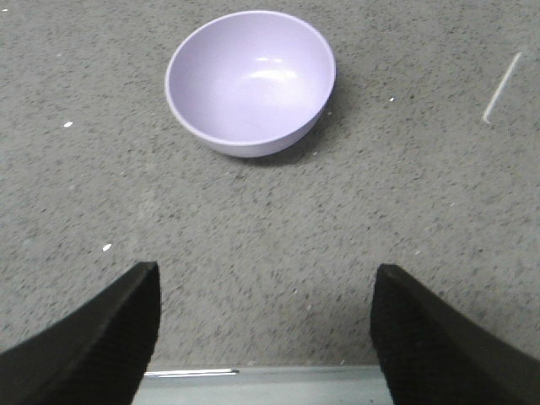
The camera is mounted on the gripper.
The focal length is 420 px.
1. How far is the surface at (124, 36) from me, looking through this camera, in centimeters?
Approx. 43.3 cm
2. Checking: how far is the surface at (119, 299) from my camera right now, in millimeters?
Approx. 92 mm
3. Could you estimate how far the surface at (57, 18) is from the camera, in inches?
Approx. 17.8 in
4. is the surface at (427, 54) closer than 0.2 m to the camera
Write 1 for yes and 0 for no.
0
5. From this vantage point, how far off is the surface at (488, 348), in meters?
Approx. 0.077 m
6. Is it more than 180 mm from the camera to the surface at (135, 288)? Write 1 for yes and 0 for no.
0
